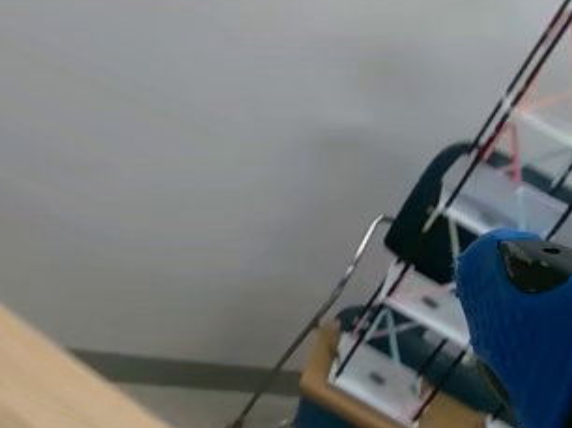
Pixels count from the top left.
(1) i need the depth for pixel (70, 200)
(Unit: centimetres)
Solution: 135.9
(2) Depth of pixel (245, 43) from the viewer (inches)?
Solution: 50.8
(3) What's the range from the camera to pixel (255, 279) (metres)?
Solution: 1.645
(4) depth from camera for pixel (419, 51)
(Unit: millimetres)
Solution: 1416
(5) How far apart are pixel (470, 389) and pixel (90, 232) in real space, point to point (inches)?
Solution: 30.0
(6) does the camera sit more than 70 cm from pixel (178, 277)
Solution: yes
